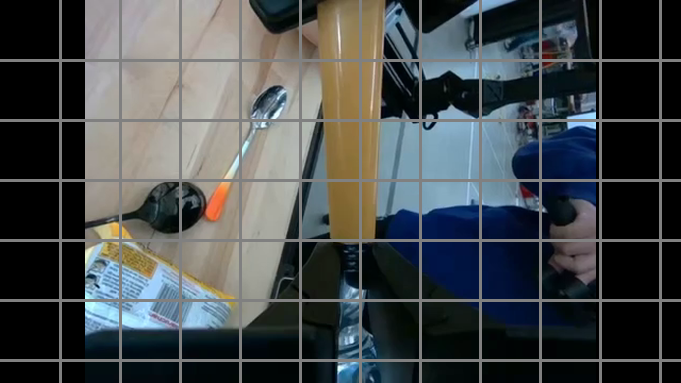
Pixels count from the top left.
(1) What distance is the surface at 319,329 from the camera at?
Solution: The distance between the lens and the surface at 319,329 is 2.2in.
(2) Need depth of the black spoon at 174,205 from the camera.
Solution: Seen from the camera, the black spoon at 174,205 lies at a depth of 11.1in.
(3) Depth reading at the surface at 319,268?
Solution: The distance from the camera to the surface at 319,268 is 3.3in.
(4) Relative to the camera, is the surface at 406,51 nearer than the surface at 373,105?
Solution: Nope.
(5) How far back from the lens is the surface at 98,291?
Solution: Measured from the camera, the surface at 98,291 is 8.4in away.
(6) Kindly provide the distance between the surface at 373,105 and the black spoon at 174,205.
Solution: Between the surface at 373,105 and the black spoon at 174,205, the distance is 9.7in.
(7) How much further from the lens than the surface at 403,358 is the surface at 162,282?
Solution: How much farther the surface at 162,282 is than the surface at 403,358 from the camera: 7.1in.
